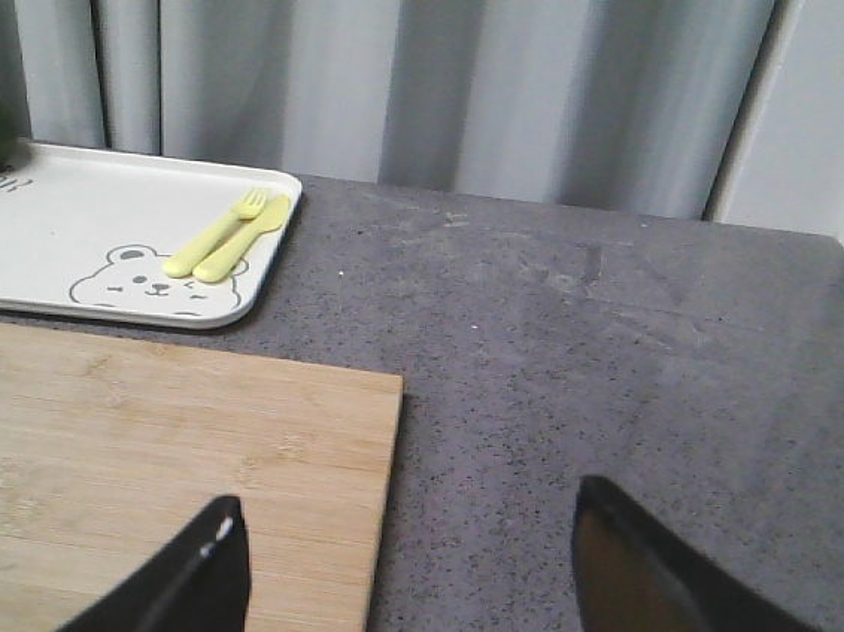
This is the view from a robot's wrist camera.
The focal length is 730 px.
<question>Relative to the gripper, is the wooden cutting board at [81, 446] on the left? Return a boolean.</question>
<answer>true</answer>
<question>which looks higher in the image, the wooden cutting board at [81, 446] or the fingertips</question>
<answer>The wooden cutting board at [81, 446] is higher in the image.</answer>
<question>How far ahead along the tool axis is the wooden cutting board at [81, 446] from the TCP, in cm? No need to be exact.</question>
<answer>23 cm along the approach axis.</answer>
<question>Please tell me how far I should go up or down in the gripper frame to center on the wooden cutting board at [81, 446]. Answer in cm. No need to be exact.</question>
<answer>Move the gripper 11 cm down.</answer>
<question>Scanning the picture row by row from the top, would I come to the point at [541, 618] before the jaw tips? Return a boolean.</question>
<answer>False.</answer>
